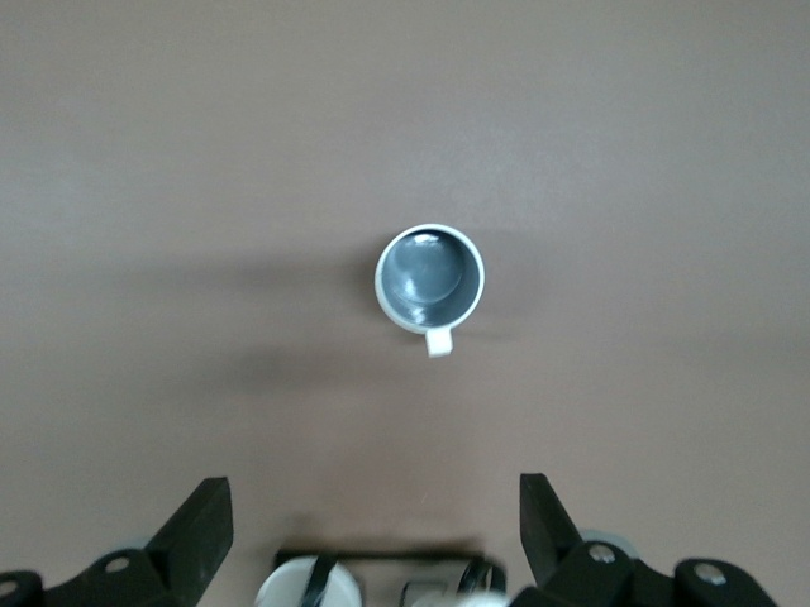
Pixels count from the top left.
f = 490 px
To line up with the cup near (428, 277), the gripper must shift right.
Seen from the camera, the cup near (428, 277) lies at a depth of 46.0 cm.
